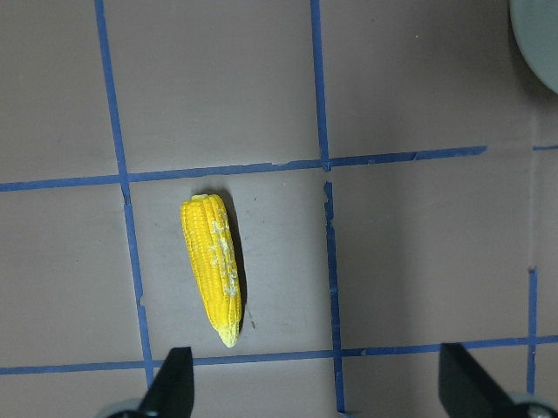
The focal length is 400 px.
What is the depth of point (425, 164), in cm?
46.5
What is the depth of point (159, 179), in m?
0.477
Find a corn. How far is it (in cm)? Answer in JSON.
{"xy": [206, 230], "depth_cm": 43.7}
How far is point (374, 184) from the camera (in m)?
0.470
